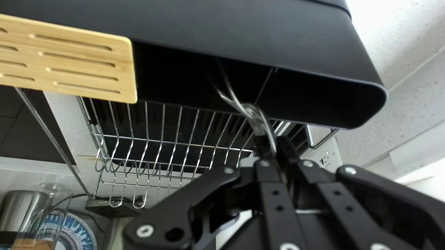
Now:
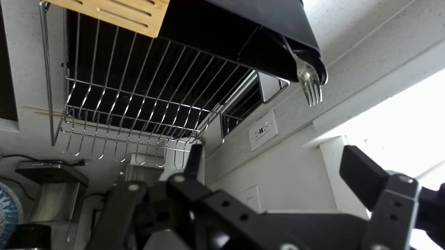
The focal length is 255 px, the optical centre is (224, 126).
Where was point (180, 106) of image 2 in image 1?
[215, 149]
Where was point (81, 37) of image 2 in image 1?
hidden
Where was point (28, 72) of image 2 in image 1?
[73, 126]
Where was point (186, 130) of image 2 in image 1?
hidden
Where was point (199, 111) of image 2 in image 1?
[239, 151]
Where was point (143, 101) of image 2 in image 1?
[174, 148]
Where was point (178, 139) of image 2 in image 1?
hidden
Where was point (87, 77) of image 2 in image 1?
[113, 131]
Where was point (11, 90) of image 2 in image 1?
[66, 141]
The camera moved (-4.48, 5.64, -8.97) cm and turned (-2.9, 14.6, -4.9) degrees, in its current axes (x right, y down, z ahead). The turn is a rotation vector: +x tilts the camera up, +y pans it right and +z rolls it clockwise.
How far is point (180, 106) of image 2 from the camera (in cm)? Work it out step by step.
Same point in image 1: (215, 149)
Lens distortion: small
With the camera's turn undone = (215, 149) rotated by (2.9, -14.6, 4.9) degrees = (147, 133)
Shift in x = 147 - 180 = -33 px
Pixels from centre = 147 - 224 = -77 px
Depth = (focal length · move right - pixels from centre · move ahead) / shift = (255 · (-4.48) - (-77) · (-8.97)) / (-33) = (-1142.4 - 690.69) / (-33) = -1833.09 / (-33) = 55.5 cm
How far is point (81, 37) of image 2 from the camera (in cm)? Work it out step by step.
Same point in image 1: hidden, so can't triangulate
Estimated depth ≈ 38.8 cm
